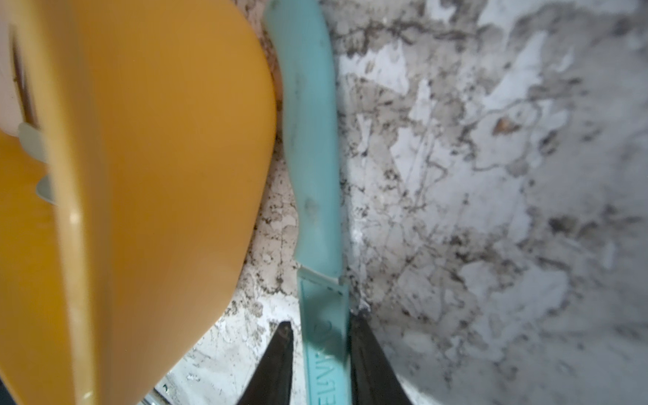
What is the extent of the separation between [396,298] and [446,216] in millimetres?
32

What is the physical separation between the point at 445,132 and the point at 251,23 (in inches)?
2.84

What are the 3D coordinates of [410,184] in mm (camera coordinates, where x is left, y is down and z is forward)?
(-26, -5, 76)

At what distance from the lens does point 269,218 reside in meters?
0.102

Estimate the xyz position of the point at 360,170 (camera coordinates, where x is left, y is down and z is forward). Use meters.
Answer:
(-0.012, -0.010, 0.081)

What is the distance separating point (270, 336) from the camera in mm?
121

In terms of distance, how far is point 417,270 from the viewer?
0.082 m

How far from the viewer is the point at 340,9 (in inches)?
2.80

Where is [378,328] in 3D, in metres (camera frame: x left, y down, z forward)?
(-0.020, 0.043, 0.093)

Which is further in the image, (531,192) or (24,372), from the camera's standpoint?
(24,372)

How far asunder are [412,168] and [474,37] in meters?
0.033

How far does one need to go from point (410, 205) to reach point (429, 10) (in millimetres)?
48

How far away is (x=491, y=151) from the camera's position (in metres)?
0.066

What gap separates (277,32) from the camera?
7.1cm

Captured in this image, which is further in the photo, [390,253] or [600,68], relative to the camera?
[390,253]

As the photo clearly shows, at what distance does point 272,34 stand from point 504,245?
8.7cm

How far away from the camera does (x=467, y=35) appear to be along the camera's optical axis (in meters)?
0.061

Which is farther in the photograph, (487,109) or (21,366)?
(21,366)

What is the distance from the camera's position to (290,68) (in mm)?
70

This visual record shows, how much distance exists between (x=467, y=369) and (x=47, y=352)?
0.536 feet

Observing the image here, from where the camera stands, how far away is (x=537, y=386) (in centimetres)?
7.6
